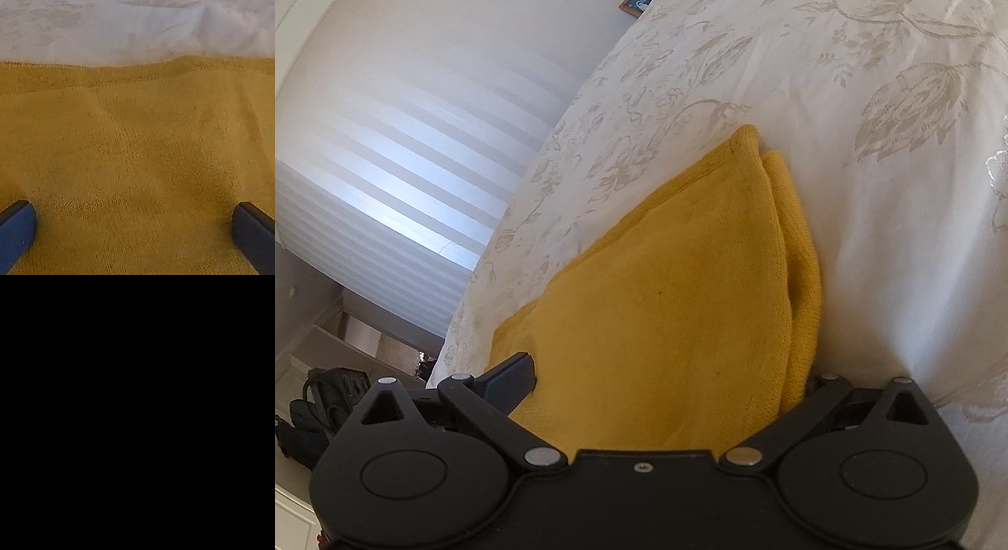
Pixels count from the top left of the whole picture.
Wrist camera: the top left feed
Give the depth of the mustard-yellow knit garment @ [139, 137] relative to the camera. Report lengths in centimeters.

Approximately 16.3 centimeters.

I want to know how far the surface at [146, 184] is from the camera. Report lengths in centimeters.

That's 15.2 centimeters.

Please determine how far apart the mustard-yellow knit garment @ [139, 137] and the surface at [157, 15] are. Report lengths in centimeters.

Approximately 10.3 centimeters.

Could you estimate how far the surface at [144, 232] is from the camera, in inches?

The depth is 5.6 inches.

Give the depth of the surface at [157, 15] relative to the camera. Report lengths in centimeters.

Its depth is about 23.2 centimeters.

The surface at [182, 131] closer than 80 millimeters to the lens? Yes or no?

No.

